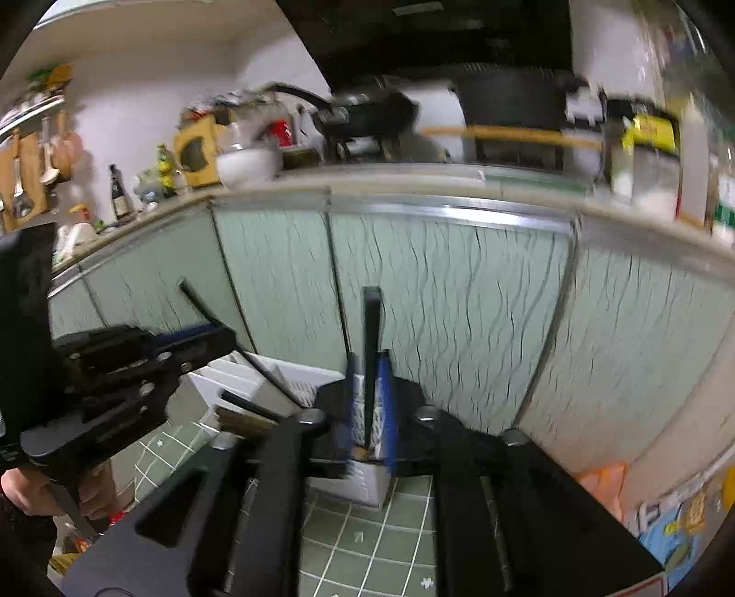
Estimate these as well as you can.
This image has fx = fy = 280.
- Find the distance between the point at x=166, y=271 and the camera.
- Around 65.7 cm.
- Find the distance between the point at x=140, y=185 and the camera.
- Around 87.0 cm.
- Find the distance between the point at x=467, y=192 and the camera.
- Around 39.1 cm.
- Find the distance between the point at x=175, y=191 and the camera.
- Around 94.4 cm.
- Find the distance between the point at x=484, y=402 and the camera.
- Around 56.1 cm.
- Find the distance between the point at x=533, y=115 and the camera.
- Around 42.7 cm.
